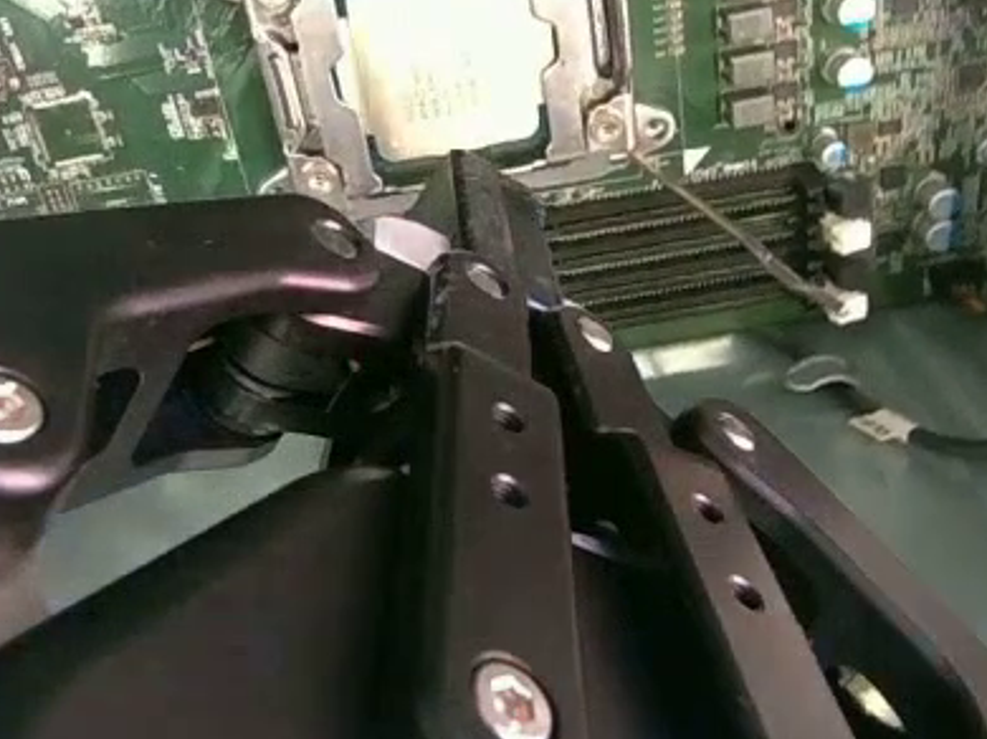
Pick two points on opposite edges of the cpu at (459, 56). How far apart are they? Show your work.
Actual span ≈ 4.6 cm
Opposite edges: (352, 73), (552, 42)
Apparent span = sqrt((552 - 352)^2 + (73 - 42)^2) = 202 px
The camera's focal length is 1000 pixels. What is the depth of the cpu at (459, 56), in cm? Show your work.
Distance = focal length * actual span / apparent span = 1000 * 4.6 / 202 = 22.8 cm
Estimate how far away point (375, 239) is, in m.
0.13
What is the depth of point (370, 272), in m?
0.11
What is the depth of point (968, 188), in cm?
25.4
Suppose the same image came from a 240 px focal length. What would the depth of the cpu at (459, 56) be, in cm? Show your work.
Distance = focal length * actual span / apparent span = 240 * 4.6 / 202 = 5.5 cm
